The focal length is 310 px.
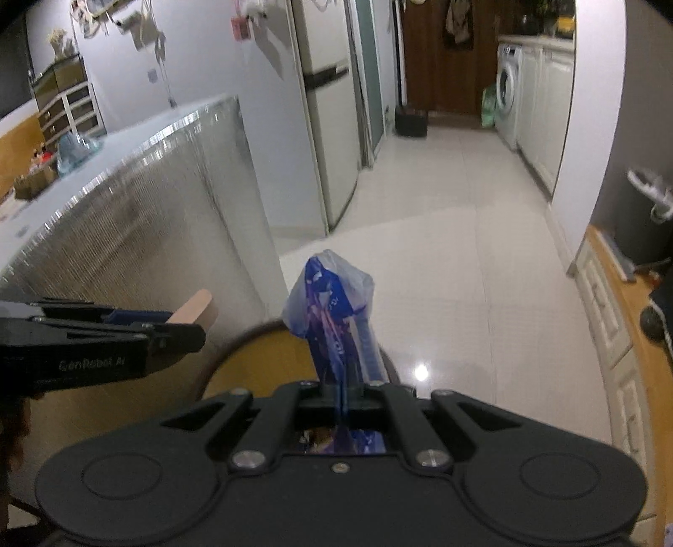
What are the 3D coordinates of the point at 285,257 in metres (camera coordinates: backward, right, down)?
(-1.307, -0.251, -0.145)

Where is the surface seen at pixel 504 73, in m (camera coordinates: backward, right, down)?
(-1.740, 1.229, -1.684)

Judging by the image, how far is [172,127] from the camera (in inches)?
13.07

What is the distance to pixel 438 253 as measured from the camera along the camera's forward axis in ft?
3.99

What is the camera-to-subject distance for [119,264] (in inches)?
11.27

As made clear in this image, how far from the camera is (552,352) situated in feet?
2.76

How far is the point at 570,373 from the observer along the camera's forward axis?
773 mm

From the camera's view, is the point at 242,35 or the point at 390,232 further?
the point at 390,232

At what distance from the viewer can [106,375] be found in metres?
0.10

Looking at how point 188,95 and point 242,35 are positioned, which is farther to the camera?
point 188,95

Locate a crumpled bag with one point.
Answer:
(76, 147)

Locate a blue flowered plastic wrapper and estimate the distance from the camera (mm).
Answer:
[335,307], 129 mm

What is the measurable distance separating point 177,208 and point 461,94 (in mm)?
2909

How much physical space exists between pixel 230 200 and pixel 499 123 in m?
2.53

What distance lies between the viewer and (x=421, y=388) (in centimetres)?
83.8

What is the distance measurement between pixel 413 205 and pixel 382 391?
58.64 inches

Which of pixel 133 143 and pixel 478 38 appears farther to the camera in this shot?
pixel 478 38

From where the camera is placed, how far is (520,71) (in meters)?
1.44

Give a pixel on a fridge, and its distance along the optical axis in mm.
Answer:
(328, 126), 1124 mm

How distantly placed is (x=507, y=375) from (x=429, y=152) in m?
1.66
